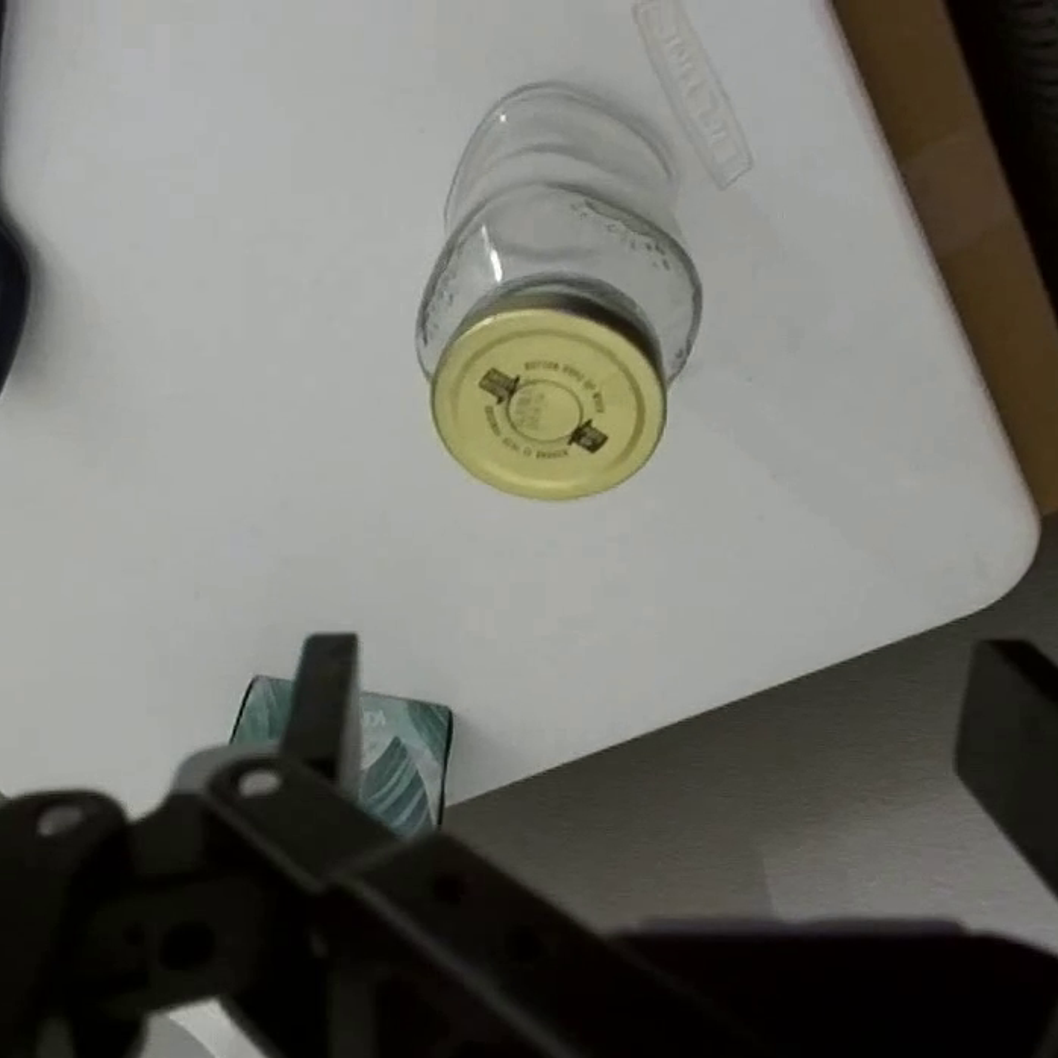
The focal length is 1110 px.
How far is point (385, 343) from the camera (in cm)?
49.8
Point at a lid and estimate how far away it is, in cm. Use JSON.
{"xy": [544, 373], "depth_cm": 30.3}
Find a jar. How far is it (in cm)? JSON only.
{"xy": [564, 297], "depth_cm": 29.5}
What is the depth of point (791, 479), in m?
0.526
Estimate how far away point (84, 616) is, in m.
0.608
